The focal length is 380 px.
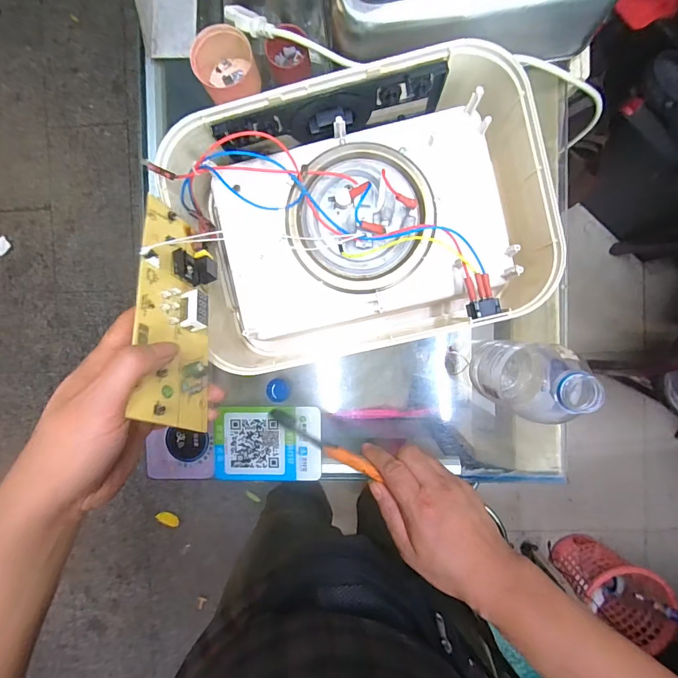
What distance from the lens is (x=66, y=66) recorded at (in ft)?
4.960

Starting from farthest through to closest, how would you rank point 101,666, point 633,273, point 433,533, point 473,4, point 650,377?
point 101,666
point 633,273
point 650,377
point 473,4
point 433,533

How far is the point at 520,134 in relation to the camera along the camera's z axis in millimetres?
344

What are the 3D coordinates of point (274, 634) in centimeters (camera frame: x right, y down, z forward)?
(-5.8, 26.7, 34.7)

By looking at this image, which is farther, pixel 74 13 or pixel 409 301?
pixel 74 13

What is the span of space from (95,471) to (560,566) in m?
1.523

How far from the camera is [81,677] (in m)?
1.602

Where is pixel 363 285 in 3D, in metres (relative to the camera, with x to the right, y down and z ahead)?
(0.023, -0.050, 0.361)

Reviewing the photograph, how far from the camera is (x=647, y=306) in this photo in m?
1.421

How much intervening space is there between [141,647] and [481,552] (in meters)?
1.808

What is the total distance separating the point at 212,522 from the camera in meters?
1.517

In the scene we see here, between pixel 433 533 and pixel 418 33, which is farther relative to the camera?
pixel 418 33

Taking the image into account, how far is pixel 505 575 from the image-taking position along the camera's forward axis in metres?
0.325

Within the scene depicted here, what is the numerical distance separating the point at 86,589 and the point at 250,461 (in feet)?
5.504

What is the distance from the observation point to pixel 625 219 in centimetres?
131.4

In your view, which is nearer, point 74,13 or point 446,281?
point 446,281

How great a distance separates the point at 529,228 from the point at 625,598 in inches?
59.13

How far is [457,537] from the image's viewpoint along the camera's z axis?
33.6 cm

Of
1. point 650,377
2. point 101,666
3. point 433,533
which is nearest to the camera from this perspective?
point 433,533

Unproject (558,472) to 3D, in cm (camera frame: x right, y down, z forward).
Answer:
(26.1, 15.8, 45.6)

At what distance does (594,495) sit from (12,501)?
175.4 cm

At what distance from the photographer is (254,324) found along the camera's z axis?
1.262ft

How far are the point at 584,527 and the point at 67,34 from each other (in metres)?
2.737
